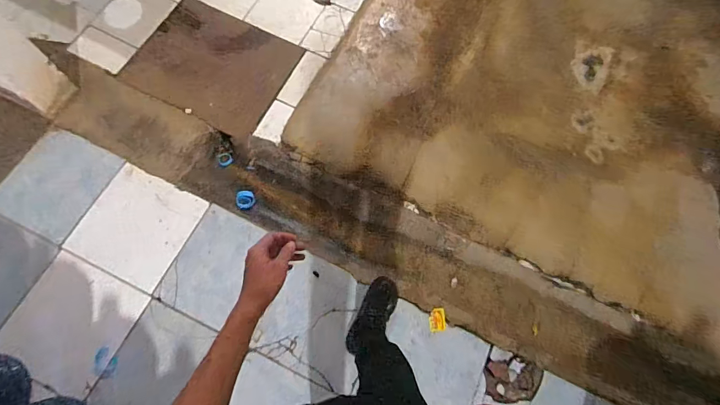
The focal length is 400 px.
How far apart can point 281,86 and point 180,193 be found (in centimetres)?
63.9

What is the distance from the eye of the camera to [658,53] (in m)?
1.905

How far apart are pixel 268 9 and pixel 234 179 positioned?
863mm

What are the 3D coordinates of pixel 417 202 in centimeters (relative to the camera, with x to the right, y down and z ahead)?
(23.6, -0.1, 164.0)

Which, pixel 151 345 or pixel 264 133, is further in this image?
pixel 264 133

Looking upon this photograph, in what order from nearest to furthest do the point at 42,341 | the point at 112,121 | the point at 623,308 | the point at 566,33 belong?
1. the point at 42,341
2. the point at 623,308
3. the point at 112,121
4. the point at 566,33

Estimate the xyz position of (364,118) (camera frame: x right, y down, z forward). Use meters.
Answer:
(0.018, -0.368, 1.737)

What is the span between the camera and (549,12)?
6.586ft

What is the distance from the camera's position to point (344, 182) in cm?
167.9

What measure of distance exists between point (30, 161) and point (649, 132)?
2619 mm

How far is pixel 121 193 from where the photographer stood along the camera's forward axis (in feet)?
5.193

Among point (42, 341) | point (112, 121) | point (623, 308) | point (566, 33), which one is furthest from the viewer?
point (566, 33)

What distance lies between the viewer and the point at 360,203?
1.665 metres

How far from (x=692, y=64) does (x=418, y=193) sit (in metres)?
1.620

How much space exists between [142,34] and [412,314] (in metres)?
1.731

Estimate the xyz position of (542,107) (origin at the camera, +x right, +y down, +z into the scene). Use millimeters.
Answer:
(834, -436, 1822)

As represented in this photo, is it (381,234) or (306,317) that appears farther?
(381,234)

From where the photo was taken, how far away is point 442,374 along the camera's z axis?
1.475 metres

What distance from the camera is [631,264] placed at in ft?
5.060

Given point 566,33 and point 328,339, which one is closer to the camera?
point 328,339

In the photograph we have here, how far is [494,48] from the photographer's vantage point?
199.1cm

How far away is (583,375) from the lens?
143.8 cm

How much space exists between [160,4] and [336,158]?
1180 millimetres
